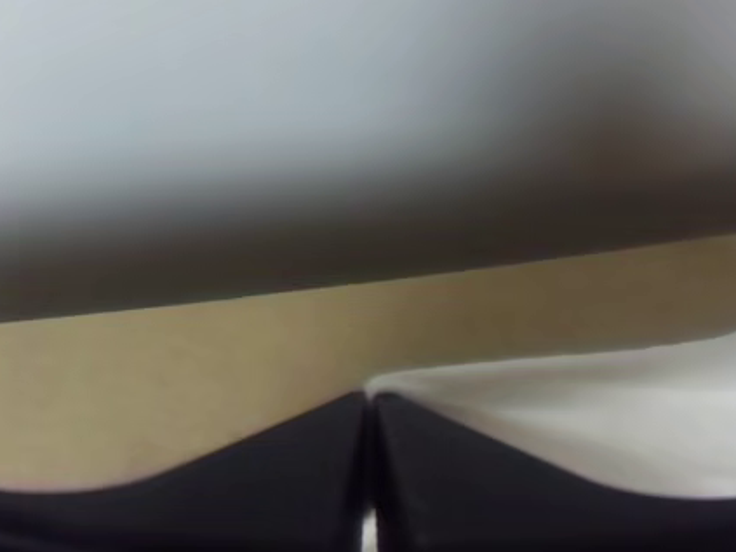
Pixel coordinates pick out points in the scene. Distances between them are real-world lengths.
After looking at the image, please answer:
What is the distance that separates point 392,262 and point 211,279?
0.158 metres

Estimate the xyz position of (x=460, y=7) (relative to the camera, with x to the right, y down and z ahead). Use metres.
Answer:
(0.061, -0.177, 0.367)

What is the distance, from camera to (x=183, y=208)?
44.0cm

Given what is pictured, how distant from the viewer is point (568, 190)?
515mm

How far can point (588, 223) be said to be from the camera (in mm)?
557

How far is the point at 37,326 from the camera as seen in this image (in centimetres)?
22.7

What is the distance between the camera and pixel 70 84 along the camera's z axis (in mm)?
346

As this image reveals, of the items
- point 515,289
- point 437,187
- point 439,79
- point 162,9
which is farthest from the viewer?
point 437,187

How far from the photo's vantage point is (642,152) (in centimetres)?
50.1

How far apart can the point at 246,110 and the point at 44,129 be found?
0.144 m

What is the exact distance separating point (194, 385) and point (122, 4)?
0.244 metres

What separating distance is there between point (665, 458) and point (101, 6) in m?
0.377

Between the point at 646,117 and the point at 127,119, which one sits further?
the point at 646,117

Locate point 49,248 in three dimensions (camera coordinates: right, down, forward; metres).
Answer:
(-0.257, -0.020, 0.436)

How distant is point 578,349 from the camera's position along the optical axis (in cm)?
24.3

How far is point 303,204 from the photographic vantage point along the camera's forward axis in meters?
0.463

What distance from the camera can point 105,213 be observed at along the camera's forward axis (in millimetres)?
426

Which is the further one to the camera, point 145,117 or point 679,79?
point 679,79

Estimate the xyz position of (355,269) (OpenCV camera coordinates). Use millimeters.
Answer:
(-11, -6, 527)

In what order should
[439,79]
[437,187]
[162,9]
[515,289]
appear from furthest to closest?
1. [437,187]
2. [439,79]
3. [162,9]
4. [515,289]

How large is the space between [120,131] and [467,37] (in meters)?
0.247

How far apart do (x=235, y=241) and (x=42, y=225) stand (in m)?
0.158
